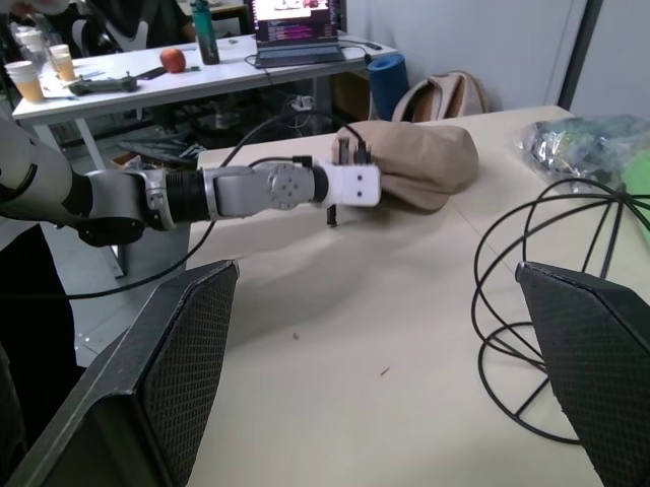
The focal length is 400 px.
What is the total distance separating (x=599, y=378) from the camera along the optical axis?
73 mm

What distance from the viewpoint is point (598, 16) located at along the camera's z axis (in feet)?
3.073

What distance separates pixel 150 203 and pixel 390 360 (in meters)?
0.284

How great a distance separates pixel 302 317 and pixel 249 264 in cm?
11.2

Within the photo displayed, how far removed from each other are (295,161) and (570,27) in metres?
0.979

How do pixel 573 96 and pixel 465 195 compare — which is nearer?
pixel 465 195

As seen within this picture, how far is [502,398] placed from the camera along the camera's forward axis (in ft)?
1.113

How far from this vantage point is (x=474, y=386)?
13.77 inches

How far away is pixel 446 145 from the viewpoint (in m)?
0.585

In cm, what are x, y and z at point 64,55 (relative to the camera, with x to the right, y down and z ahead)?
(-74.1, -54.3, 114.9)

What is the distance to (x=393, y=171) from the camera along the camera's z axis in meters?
0.551

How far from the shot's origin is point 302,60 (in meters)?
1.253

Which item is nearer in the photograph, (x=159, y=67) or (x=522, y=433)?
(x=522, y=433)

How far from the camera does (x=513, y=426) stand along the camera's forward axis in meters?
0.319

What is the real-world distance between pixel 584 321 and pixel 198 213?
39.3 cm

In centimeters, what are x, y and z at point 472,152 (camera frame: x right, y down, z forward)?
(23.6, -13.8, 61.3)
